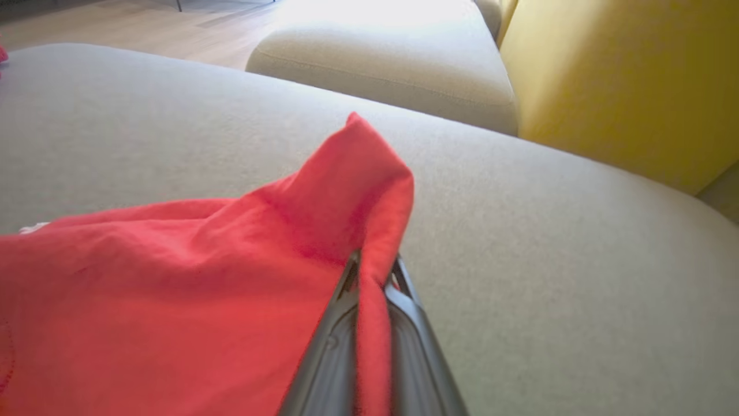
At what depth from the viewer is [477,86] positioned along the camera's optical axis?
58.6 cm

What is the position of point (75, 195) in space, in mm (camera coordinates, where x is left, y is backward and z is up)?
(221, -205, 28)

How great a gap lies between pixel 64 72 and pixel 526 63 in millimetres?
875

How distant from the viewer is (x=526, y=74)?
2.123 ft

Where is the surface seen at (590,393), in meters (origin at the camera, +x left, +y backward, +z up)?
(-0.127, -0.160, -0.093)

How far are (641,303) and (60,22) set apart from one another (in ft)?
8.93

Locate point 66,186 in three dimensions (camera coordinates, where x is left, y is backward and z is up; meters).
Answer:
(0.234, -0.210, 0.035)

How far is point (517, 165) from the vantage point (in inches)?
12.79

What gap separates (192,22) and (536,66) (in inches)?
82.68

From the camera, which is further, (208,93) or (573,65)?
(573,65)

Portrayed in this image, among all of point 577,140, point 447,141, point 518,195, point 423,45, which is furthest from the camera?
point 423,45

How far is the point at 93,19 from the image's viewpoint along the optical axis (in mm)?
1608

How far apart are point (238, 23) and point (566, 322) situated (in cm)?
240.6

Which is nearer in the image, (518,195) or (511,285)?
(511,285)

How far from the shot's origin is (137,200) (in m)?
0.21

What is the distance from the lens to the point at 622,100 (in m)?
0.41

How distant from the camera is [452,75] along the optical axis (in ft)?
1.94

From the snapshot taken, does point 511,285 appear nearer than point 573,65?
Yes

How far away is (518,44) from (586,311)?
966mm

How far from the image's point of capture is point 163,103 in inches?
12.29

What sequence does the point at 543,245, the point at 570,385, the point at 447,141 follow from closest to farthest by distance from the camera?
the point at 570,385 → the point at 543,245 → the point at 447,141

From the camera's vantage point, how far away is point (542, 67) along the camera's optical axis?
1.821 ft

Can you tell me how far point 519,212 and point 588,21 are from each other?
39.8cm
